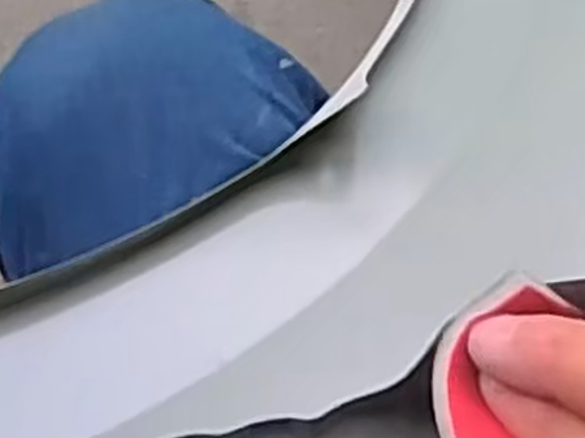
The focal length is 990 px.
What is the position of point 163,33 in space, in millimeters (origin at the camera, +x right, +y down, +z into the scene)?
(-50, -71, 377)

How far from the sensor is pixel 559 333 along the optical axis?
8.53 inches

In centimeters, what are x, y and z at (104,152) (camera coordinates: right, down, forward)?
(-6.9, -2.5, 36.3)

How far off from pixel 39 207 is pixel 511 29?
0.213 metres

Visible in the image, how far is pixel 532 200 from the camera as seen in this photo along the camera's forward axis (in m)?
0.368

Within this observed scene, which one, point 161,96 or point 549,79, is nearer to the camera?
point 161,96

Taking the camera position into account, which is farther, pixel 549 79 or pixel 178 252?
pixel 549 79

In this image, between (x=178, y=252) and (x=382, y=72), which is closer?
(x=178, y=252)

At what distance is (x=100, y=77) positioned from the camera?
37.0cm

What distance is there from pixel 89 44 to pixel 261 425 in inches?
6.85

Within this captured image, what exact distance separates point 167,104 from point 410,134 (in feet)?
0.317

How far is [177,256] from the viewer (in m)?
0.352

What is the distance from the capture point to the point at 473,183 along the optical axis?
37.4 centimetres

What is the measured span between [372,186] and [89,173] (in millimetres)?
106

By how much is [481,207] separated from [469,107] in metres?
0.051

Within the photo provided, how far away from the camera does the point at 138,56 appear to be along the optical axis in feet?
1.220

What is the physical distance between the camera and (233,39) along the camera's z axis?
396 millimetres

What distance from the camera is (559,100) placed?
1.306ft

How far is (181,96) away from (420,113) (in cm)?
9.7

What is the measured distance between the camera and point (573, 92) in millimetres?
400

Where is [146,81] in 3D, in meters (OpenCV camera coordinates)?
(-0.055, -0.052, 0.369)
